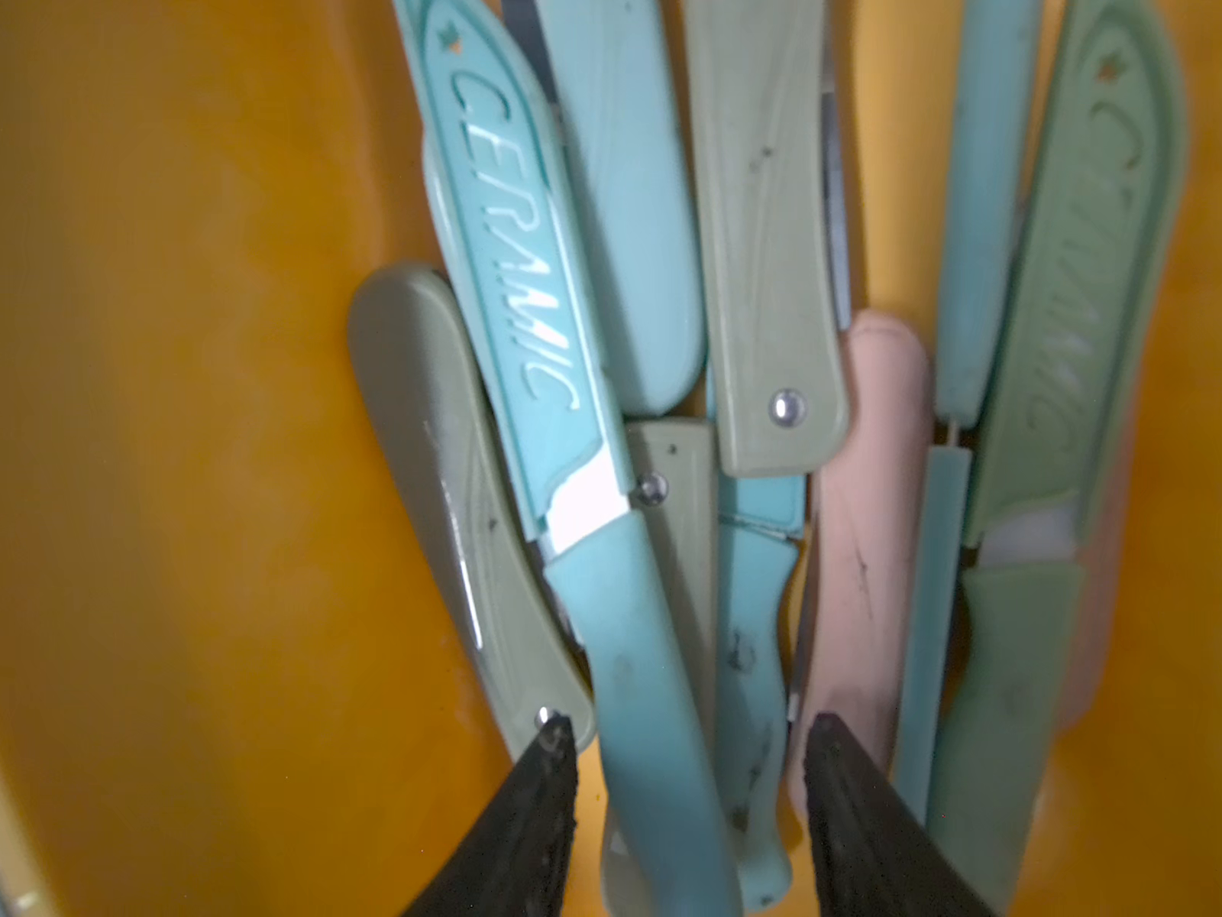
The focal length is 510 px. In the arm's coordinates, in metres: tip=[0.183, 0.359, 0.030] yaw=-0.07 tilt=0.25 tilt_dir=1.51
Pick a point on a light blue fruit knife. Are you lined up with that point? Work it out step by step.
Light blue fruit knife: at (499, 192)
Going straight down, the gripper lands at: (681, 748)
Offset right in the image ≈ -0.030 m
Offset up in the image ≈ 0.090 m
Image right, in the arm's axes = (cos(yaw), sin(yaw)) = (cos(-0.07), sin(-0.07)) = (0.998, -0.070)
Image up, in the arm's axes = (-sin(yaw), cos(yaw)) = (0.070, 0.998)
Move = offset right · image right + offset up · image up = -0.030 · (0.998, -0.070) + 0.090 · (0.070, 0.998) = (-0.024, 0.092) m
New position = tip + move = (0.183, 0.359) + (-0.024, 0.092) = (0.159, 0.451) m
Length of the move = √((-0.024)² + 0.092²) = 0.095 m
Lined up (within 0.02 m)? 0.095 ≥ 0.02, so no
